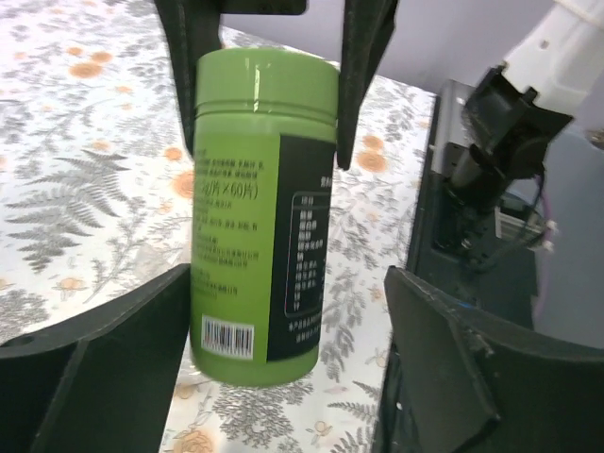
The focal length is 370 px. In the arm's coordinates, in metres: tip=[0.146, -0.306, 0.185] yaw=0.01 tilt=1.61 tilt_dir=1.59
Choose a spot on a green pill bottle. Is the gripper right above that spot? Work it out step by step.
Green pill bottle: pixel (267, 101)
Spot straight below the gripper: (291, 274)
Gap right in the image ≈ -0.018 m
Gap up in the image ≈ 0.012 m
Image right, in the arm's axes = (cos(yaw), sin(yaw)) = (cos(0.01), sin(0.01)) = (1.000, 0.010)
Image up, in the arm's axes = (-sin(yaw), cos(yaw)) = (-0.010, 1.000)
Move = gap right × image right + gap up × image up = -0.018 × (1.000, 0.010) + 0.012 × (-0.010, 1.000) = (-0.018, 0.012) m
Goal = tip + move = (0.146, -0.306) + (-0.018, 0.012) = (0.128, -0.294) m
Length of the move = √((-0.018)² + 0.012²) = 0.022 m
Lined up (within 0.02 m)? 0.022 ≥ 0.02, so no
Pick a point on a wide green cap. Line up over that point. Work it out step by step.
Wide green cap: pixel (267, 80)
Spot straight below the gripper: (291, 274)
Gap right in the image ≈ -0.019 m
Gap up in the image ≈ 0.016 m
Image right, in the arm's axes = (cos(yaw), sin(yaw)) = (cos(0.01), sin(0.01)) = (1.000, 0.010)
Image up, in the arm's axes = (-sin(yaw), cos(yaw)) = (-0.010, 1.000)
Move = gap right × image right + gap up × image up = -0.019 × (1.000, 0.010) + 0.016 × (-0.010, 1.000) = (-0.019, 0.016) m
Goal = tip + move = (0.146, -0.306) + (-0.019, 0.016) = (0.127, -0.290) m
Length of the move = √((-0.019)² + 0.016²) = 0.025 m
Already lined up (within 0.02 m)? 0.025 ≥ 0.02, so no
